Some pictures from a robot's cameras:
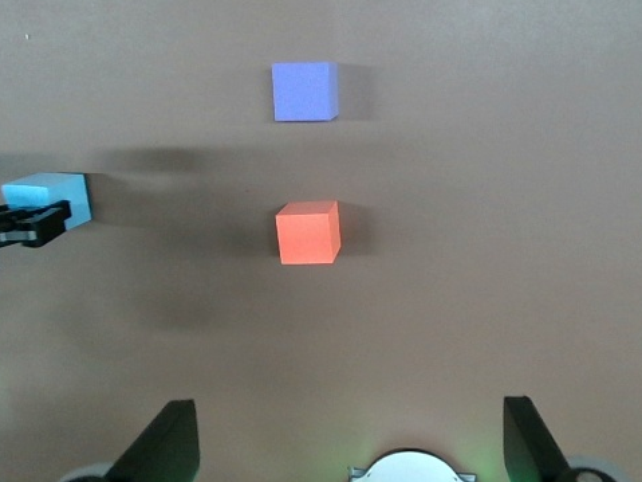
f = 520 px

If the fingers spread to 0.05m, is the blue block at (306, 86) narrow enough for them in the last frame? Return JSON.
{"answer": false}
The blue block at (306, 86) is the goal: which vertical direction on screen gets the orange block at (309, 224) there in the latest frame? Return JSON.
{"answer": "up"}
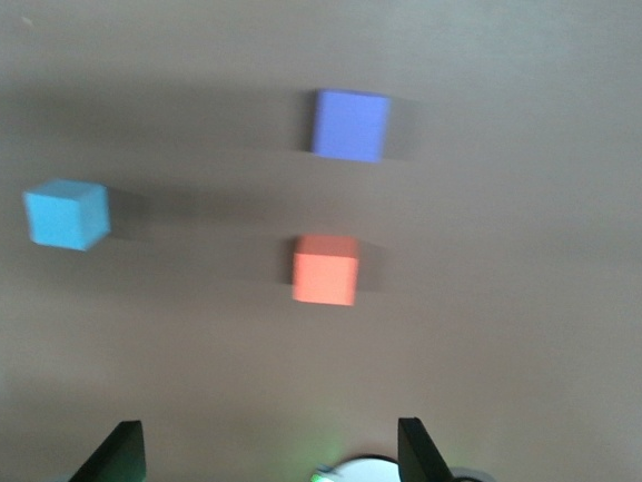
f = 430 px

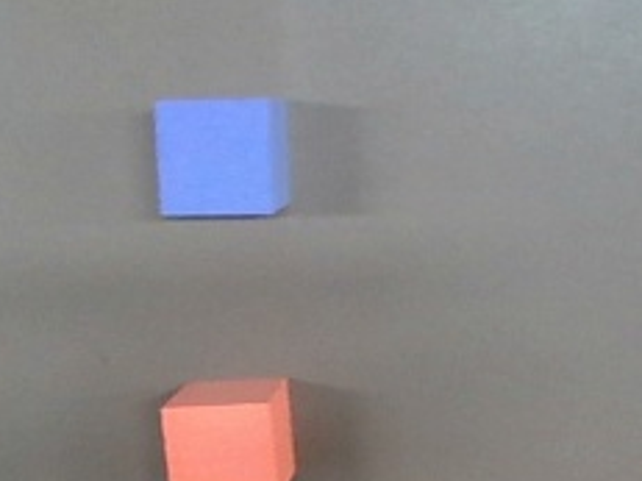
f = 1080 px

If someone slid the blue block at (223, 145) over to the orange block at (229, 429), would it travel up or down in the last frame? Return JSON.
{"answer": "down"}
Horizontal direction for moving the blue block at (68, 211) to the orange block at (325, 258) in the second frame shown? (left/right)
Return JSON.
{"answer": "right"}
